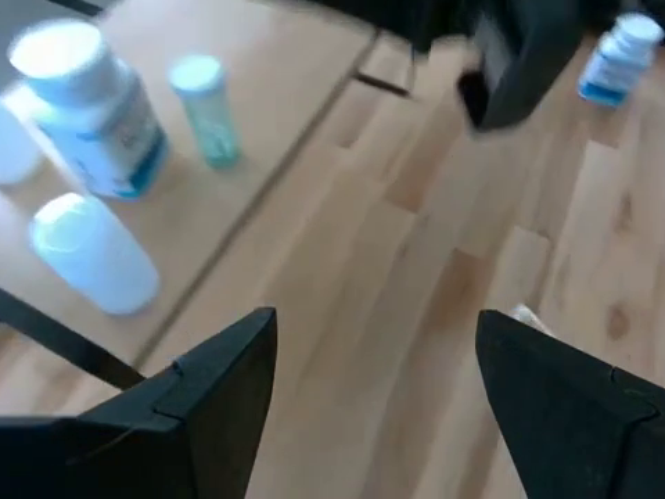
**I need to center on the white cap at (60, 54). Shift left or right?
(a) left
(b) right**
(a) left

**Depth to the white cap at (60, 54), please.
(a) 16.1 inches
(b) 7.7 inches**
(b) 7.7 inches

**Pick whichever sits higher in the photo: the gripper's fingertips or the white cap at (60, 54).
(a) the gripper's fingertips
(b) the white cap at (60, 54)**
(b) the white cap at (60, 54)

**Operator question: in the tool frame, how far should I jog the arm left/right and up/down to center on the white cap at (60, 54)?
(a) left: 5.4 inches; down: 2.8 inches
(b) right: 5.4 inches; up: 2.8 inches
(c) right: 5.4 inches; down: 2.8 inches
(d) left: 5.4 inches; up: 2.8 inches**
(d) left: 5.4 inches; up: 2.8 inches

